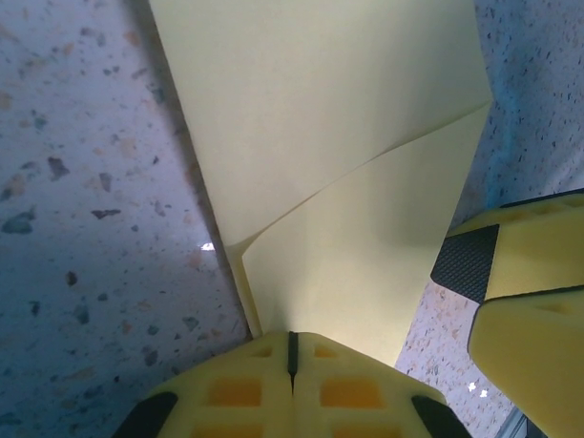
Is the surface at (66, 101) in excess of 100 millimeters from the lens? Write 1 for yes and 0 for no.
0
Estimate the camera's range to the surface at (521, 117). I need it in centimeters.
14.9 centimeters.
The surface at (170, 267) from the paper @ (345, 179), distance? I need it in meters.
0.048 meters.
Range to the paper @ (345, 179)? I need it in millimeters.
96 millimeters.
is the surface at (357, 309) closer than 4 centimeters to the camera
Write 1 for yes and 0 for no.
0
